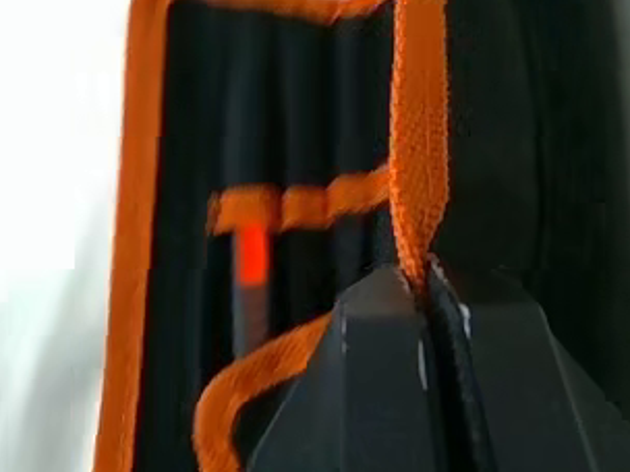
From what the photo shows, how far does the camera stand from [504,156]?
114 millimetres

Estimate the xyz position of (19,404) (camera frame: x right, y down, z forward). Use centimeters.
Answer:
(-13.1, 7.5, 36.5)

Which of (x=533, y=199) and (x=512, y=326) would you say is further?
(x=533, y=199)

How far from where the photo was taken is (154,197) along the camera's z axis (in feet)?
0.696

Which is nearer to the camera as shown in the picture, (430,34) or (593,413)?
(593,413)

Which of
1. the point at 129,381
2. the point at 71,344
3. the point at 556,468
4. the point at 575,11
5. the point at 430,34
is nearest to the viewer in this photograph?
the point at 556,468

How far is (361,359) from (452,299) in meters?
0.014

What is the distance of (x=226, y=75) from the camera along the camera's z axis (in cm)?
22.3

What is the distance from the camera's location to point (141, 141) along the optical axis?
0.708 ft

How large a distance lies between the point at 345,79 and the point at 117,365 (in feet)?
0.315

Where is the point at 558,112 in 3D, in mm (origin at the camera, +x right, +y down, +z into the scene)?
(44, -22, 144)

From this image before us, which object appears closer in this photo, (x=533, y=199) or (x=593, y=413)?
(x=593, y=413)

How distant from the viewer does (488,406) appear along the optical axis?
65mm

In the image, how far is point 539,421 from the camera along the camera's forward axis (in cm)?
6.4

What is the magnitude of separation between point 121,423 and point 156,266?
4.0 centimetres

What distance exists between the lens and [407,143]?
4.23 inches

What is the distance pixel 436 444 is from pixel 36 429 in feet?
1.035

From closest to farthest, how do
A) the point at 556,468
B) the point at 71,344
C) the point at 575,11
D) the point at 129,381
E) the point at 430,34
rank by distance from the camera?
the point at 556,468, the point at 430,34, the point at 575,11, the point at 129,381, the point at 71,344

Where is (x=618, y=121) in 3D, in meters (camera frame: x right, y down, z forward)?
(0.062, -0.023, 0.163)

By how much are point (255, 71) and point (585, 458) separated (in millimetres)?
174

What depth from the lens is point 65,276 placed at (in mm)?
369

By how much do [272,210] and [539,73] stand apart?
8.5 cm

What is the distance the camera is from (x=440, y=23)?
0.393ft
